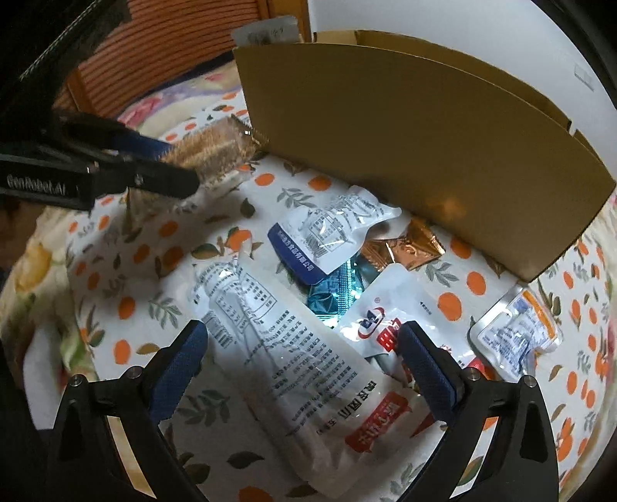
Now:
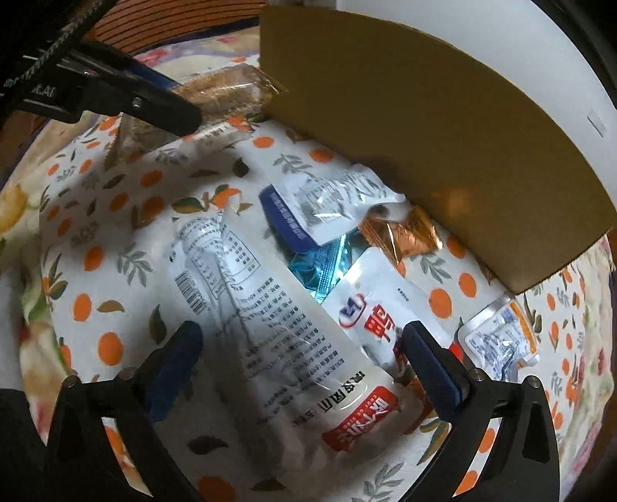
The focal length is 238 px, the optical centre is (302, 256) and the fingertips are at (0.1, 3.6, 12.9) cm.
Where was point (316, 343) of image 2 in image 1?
[331, 361]
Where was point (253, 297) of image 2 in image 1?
[273, 328]
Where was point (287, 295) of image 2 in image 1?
[302, 323]
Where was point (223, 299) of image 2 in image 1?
[248, 333]
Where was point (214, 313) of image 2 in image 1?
[241, 345]
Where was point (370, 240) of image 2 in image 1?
[372, 261]
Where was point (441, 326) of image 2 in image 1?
[452, 329]
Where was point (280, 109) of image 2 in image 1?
[272, 147]
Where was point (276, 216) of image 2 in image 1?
[285, 252]
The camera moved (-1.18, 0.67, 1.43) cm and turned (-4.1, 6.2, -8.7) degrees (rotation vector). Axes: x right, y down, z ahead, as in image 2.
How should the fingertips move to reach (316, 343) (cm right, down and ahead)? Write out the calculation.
Match in image 1: (331, 361)
Lens distortion: small
With the camera's turn undone = (331, 361) rotated by (4.1, -6.2, 8.7) degrees = (290, 342)
Parallax in x = 290 - 316 = -26 px
Pixels from centre = 290 - 302 = -12 px
Depth = (focal length * move right - pixels from centre * move ahead) / parallax = (238 * (-1.18) - (-12) * 1.43) / (-26) = (-280.84 - (-17.16)) / (-26) = -263.68 / (-26) = 10.1 cm
Right of the camera: about 0.7 cm
Down from the camera: about 3.9 cm
Offset = (right, down, depth) - fingertips = (0.7, 3.9, 10.1) - (0.1, 3.6, 12.9) = (0.6, 0.3, -2.8) cm
Between the fingers? maybe
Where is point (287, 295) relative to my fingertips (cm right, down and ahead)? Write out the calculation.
Match in image 1: (302, 323)
Lens distortion: small
With the camera's turn undone = (302, 323) rotated by (4.1, -6.2, 8.7) degrees = (268, 303)
Parallax in x = 268 - 287 = -19 px
Pixels from centre = 268 - 302 = -34 px
Depth = (focal length * move right - pixels from centre * move ahead) / parallax = (238 * (-1.18) - (-34) * 1.43) / (-19) = (-280.84 - (-48.62)) / (-19) = -232.22 / (-19) = 12.2 cm
Right of the camera = (x - centre x) * depth / focal length = (287 - 302) * 12.2 / 238 = -0.8 cm
Down from the camera = (y - centre y) * depth / focal length = (295 - 256) * 12.2 / 238 = 2.0 cm
Offset = (right, down, depth) - fingertips = (-0.8, 2.0, 12.2) - (0.1, 3.6, 12.9) = (-0.9, -1.6, -0.7) cm
Between the fingers? maybe
